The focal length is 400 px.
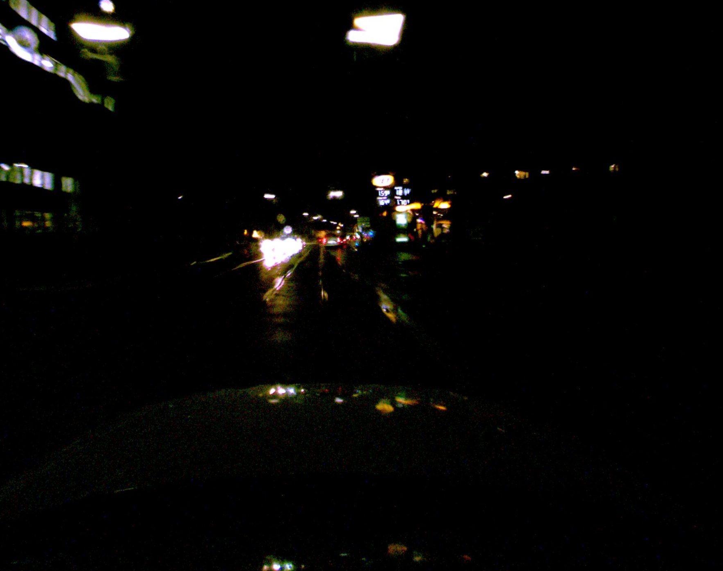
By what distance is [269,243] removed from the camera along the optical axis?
160 feet

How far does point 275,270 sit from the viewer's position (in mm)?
18102

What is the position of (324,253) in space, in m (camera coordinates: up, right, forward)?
(3.96, -4.84, 49.60)

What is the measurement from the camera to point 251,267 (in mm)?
19956

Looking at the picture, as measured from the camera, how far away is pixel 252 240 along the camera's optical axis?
2608 inches

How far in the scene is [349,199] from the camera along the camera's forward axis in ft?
197

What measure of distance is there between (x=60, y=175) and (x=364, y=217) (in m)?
40.1

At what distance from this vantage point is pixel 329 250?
49732mm

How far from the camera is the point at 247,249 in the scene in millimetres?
66010

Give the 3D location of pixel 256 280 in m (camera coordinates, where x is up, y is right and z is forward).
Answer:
(0.14, -3.83, 13.97)

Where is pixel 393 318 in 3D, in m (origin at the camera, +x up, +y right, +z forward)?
(-0.60, 0.55, 7.81)

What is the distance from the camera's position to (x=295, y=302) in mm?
9363

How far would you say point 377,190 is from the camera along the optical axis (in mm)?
43659

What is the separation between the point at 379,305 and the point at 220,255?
29051mm
